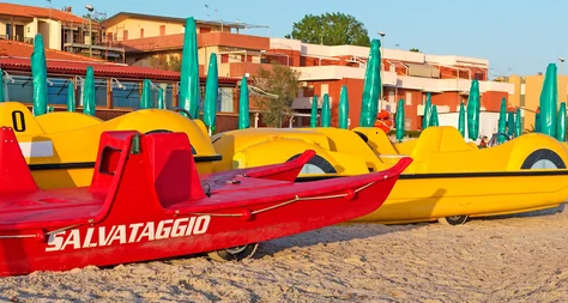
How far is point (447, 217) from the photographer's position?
10.9 meters

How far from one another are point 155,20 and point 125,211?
49.9 meters

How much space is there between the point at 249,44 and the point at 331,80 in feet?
16.8

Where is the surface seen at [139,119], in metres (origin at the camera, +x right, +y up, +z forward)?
(-1.52, 0.34, 9.17)

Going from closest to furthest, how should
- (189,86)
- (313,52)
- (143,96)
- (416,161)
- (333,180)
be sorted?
1. (333,180)
2. (416,161)
3. (189,86)
4. (143,96)
5. (313,52)

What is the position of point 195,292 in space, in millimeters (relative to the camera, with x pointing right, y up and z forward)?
(-596, -957, 5899)

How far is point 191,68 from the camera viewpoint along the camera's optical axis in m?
17.5

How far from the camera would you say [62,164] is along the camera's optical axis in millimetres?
8743

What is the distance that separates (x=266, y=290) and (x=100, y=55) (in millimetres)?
45635

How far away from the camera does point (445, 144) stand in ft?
36.4

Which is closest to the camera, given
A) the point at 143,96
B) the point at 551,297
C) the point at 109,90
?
the point at 551,297

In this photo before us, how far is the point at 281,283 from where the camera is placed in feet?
21.0

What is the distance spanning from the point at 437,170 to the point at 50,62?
2707 centimetres

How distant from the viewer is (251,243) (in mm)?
7309

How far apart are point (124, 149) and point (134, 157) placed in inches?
4.5

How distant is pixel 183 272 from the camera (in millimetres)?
6540

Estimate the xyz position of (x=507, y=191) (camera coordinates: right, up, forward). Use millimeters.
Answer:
(2797, -496, 11034)

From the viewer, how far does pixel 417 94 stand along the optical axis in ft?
185

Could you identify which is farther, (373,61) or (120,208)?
(373,61)

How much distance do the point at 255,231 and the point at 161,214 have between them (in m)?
0.88

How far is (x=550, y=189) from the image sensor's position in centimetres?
1137

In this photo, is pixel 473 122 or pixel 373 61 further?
pixel 473 122

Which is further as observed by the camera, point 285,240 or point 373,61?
point 373,61
